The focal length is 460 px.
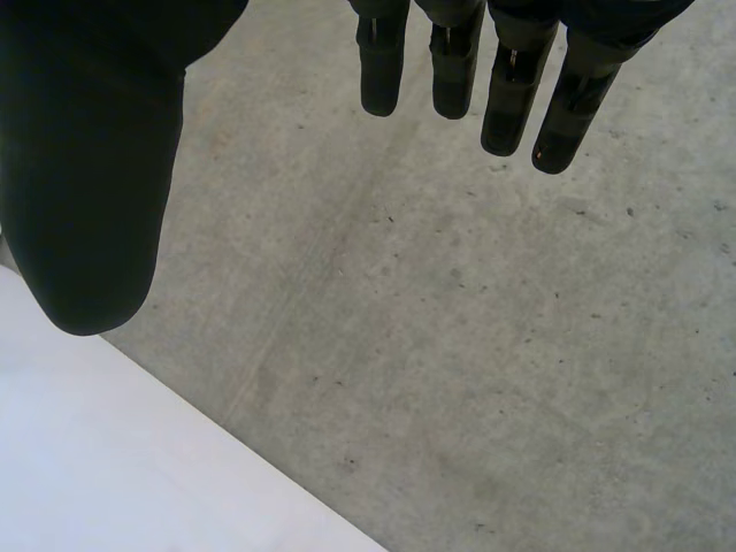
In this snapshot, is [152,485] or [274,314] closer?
[152,485]

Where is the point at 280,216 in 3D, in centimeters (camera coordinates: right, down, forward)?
(-13.7, -9.0, 73.9)

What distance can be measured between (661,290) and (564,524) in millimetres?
346

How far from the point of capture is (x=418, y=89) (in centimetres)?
70.3

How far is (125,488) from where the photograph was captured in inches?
19.81

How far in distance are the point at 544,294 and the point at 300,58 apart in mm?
542

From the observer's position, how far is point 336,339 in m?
0.70

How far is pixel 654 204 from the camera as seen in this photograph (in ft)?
2.03

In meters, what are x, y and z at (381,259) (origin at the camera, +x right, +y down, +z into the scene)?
(0.026, -0.020, 0.697)

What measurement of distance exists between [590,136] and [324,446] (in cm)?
60.2

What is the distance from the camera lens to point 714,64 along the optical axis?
0.61 metres

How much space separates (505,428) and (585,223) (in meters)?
0.31

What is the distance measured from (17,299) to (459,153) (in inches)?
30.34

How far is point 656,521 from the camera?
1.930ft

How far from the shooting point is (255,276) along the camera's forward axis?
2.431 ft

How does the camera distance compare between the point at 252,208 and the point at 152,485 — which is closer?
the point at 152,485

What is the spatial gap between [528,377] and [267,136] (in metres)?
0.56

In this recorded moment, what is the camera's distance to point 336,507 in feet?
2.23

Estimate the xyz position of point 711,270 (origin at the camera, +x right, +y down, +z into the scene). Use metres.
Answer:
(0.463, -0.002, 0.598)

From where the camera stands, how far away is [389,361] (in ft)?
2.24
